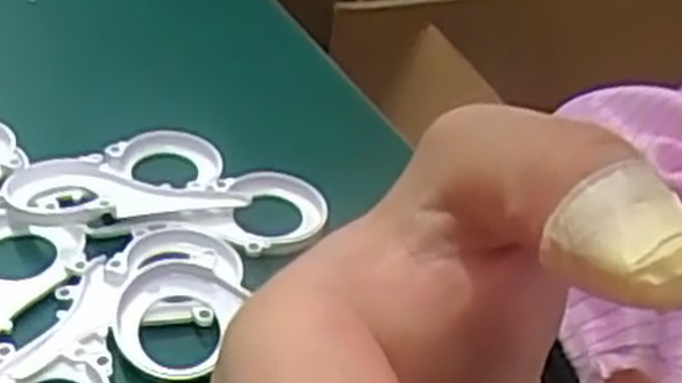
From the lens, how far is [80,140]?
0.942 meters

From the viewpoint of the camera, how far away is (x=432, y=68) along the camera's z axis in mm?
779

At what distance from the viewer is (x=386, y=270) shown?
0.524 feet

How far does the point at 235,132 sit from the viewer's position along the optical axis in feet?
3.305

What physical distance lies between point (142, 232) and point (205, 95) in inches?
21.63

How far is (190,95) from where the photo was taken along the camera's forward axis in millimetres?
922

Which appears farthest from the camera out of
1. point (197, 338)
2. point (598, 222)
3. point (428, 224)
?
point (197, 338)

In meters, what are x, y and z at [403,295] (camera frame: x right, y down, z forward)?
(0.010, 0.017, 0.159)

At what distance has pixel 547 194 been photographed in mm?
138

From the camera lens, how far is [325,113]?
1042 mm

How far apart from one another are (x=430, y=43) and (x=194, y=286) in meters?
0.448

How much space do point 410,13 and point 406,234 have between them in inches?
26.03

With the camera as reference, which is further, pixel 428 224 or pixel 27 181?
pixel 27 181

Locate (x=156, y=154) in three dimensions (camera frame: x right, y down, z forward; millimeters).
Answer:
(-82, -16, 440)

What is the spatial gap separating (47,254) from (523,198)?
0.943ft

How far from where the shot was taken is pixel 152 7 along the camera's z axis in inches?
29.66

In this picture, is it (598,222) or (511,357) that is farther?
(511,357)

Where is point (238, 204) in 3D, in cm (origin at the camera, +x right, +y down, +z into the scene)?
(-4.2, 0.5, 41.1)

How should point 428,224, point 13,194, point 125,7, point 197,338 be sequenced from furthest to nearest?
point 125,7
point 13,194
point 197,338
point 428,224

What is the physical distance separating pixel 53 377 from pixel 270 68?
603 mm

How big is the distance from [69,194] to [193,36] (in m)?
0.422

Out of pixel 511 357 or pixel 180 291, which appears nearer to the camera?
pixel 511 357

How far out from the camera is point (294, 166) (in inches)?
43.83
